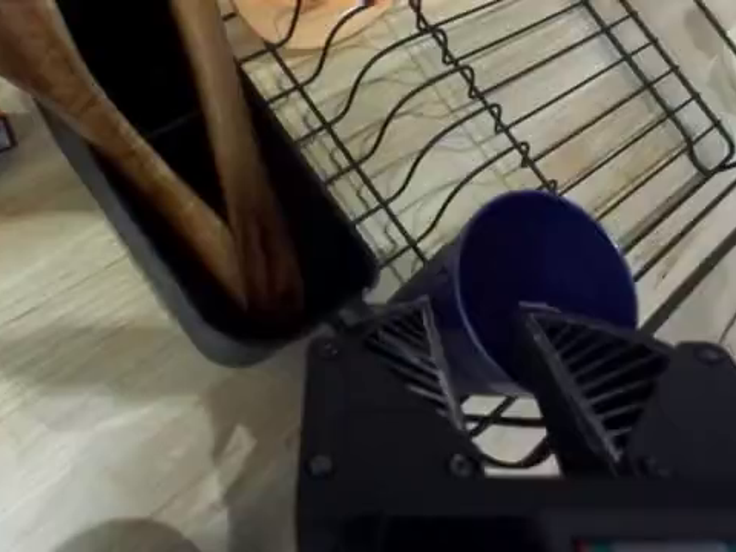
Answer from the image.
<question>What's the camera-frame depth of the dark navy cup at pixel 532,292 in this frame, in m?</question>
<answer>Around 0.250 m</answer>
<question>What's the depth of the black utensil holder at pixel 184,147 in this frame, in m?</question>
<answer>Around 0.183 m</answer>
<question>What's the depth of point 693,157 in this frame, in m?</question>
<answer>Around 0.449 m</answer>
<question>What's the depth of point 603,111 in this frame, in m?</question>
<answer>Around 0.433 m</answer>
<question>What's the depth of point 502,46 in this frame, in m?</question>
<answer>Around 0.414 m</answer>
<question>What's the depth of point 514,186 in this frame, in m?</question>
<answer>Around 0.376 m</answer>
